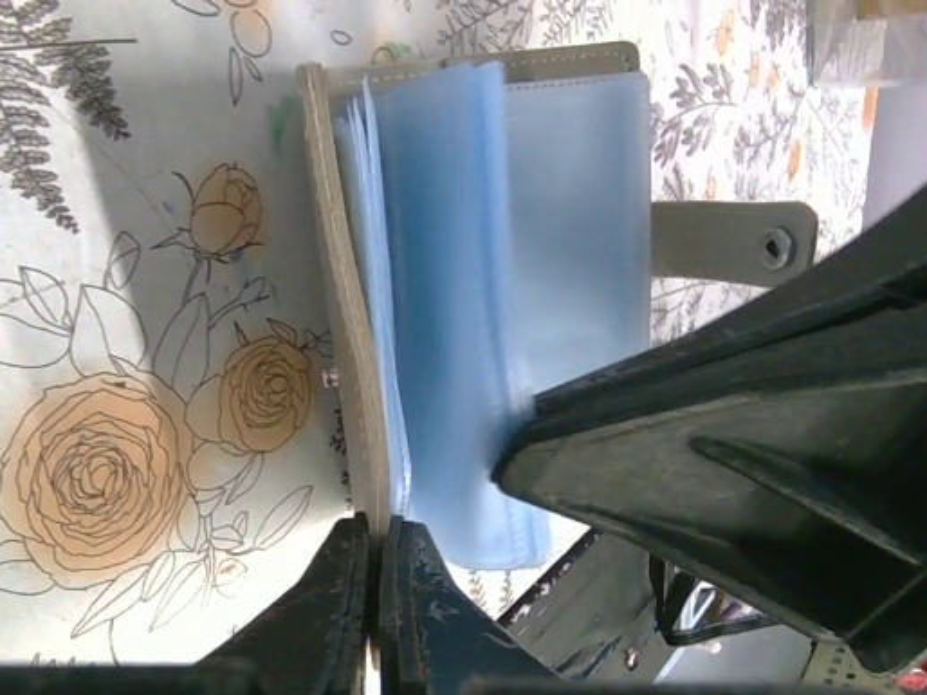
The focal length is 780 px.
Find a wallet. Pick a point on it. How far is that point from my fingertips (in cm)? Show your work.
Where the fingertips would meet: at (380, 539), depth ≈ 14.9 cm
Wallet: at (475, 152), depth ≈ 11.9 cm
Forward = object depth - fingertip depth = 11.9 - 14.9 = -3.0 cm
Right of the fingertips ≈ 1.5 cm
Down from the fingertips ≈ -6.3 cm
Straight-line distance = √(forward² + right² + down²) = √((-3.0)² + 1.5² + (-6.3)²) = 7.1 cm
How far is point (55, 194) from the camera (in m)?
0.128
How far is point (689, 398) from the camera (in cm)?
13.3
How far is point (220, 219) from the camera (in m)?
0.154
